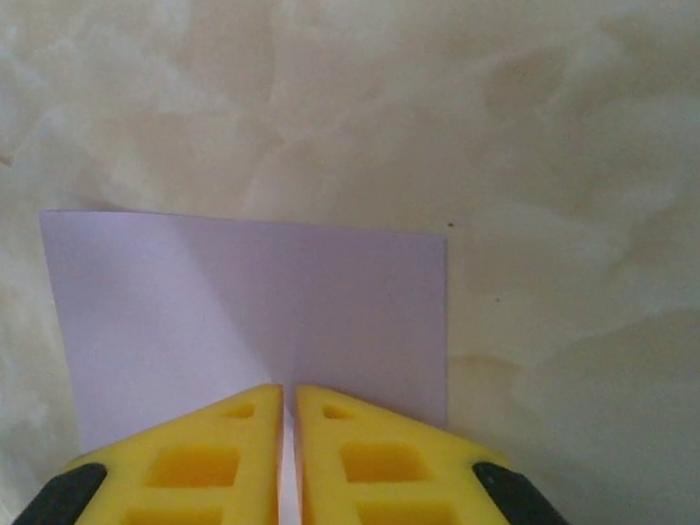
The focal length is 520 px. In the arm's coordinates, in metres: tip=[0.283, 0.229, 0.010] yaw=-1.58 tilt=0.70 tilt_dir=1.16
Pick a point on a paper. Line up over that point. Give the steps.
Paper: at (183, 312)
Spot straight below the gripper: (298, 408)
Error right in the picture ≈ -0.029 m
Error up in the picture ≈ 0.012 m
Picture right, in the arm's axes = (cos(yaw), sin(yaw)) = (cos(-1.58), sin(-1.58)) = (-0.009, -1.000)
Picture up, in the arm's axes = (-sin(yaw), cos(yaw)) = (1.000, -0.009)
Move = error right × picture right + error up × picture up = -0.029 × (-0.009, -1.000) + 0.012 × (1.000, -0.009) = (0.012, 0.029) m
Goal = tip + move = (0.283, 0.229) + (0.012, 0.029) = (0.295, 0.258) m
Distance to move = √(0.012² + 0.029²) = 0.031 m
Lined up to begin with (within 0.02 m)? 0.031 ≥ 0.02, so no
